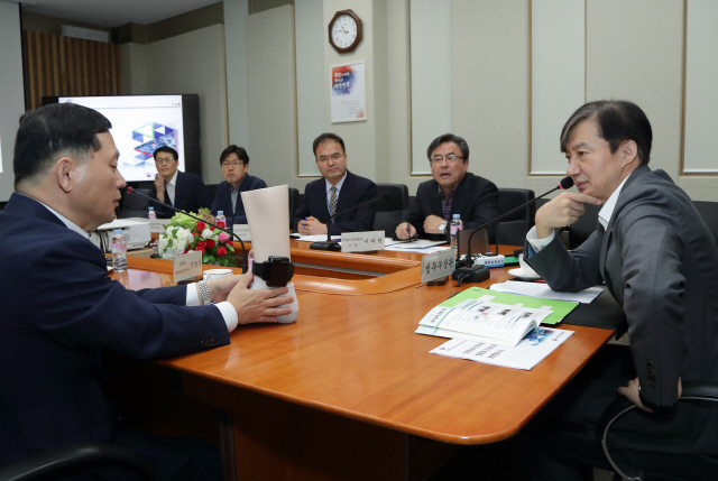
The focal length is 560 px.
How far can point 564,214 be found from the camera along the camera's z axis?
173 centimetres

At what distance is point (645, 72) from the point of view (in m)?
3.76

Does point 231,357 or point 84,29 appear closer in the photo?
point 231,357

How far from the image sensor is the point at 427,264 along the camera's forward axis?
1939 millimetres

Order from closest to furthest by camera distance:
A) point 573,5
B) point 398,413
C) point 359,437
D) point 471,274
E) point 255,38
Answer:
point 398,413 < point 359,437 < point 471,274 < point 573,5 < point 255,38

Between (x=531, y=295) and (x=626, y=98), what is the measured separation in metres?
2.69

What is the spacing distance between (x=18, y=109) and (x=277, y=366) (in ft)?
20.7

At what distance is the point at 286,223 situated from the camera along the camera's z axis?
1407mm

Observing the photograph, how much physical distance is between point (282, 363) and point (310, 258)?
168 centimetres

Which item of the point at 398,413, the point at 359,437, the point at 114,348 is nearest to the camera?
the point at 398,413

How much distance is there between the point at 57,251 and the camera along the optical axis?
1057 millimetres

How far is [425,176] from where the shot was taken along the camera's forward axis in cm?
500

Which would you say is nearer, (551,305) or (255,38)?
(551,305)

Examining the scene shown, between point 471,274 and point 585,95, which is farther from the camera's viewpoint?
point 585,95

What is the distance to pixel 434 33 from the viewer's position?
15.6ft

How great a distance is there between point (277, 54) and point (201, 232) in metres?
3.76

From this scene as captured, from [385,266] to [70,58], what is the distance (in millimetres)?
6064

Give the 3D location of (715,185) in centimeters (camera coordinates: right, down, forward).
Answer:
(232, -36, 361)

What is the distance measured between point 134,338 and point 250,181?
3726 mm

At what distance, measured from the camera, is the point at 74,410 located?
1102 mm

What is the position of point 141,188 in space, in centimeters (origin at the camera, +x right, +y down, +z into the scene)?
(-245, -58, 627)

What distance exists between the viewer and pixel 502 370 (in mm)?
1148

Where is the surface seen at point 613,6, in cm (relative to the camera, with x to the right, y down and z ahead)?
(175, -161, 382)
